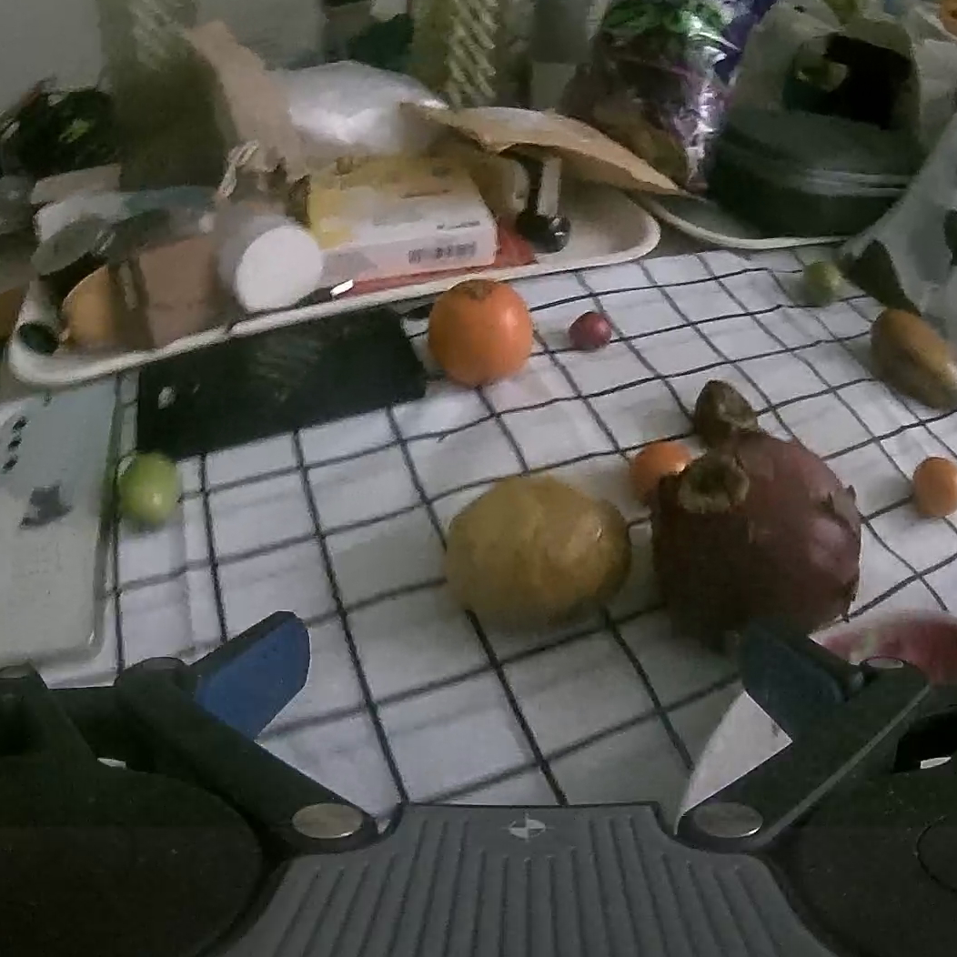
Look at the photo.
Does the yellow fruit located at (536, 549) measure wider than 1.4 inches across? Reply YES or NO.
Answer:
YES
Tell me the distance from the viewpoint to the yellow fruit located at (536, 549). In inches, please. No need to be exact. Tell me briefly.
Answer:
Roughly 8 inches.
